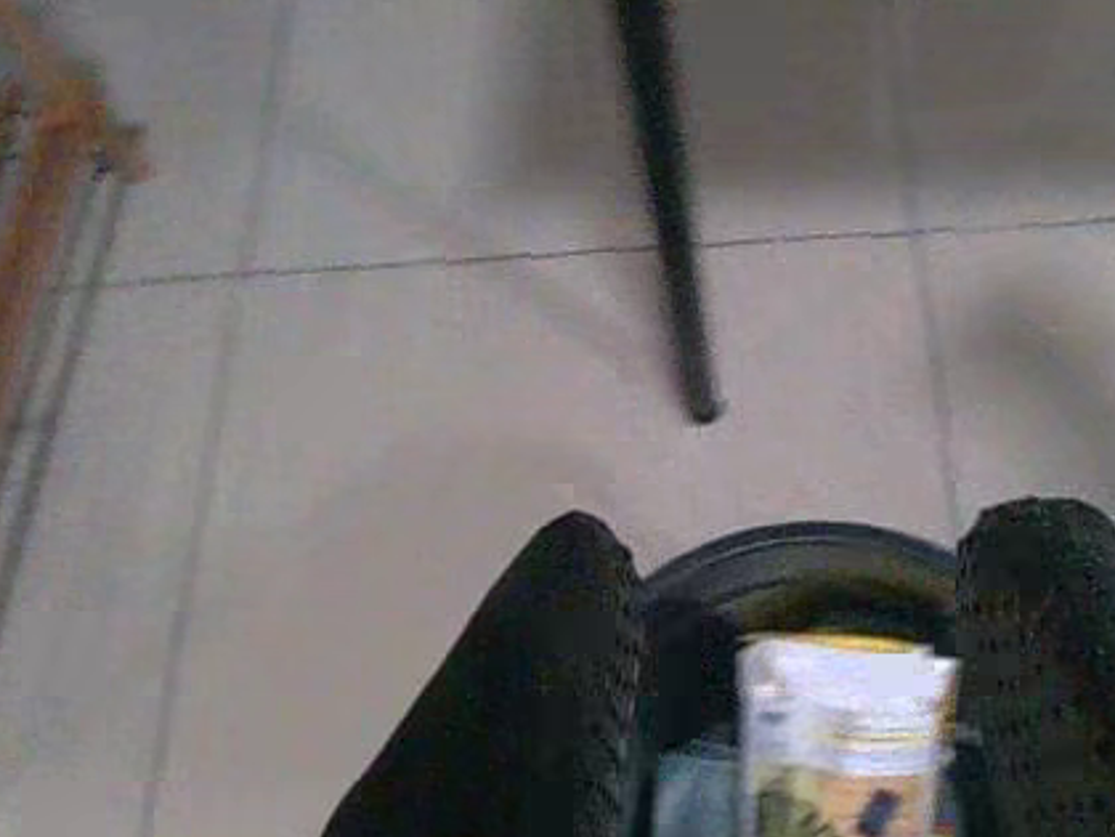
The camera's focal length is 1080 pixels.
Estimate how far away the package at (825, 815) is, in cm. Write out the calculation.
True size ≈ 9.8 cm
Opposite edges: (742, 808), (929, 824)
Size in pixels = √((929 − 742)² + (824 − 808)²) = 188 px
Depth = focal length × true size / size in pixels = 1080 × 9.8 / 188 = 56.3 cm
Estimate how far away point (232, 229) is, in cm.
92.3
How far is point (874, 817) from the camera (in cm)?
55.5
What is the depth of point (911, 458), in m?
0.789
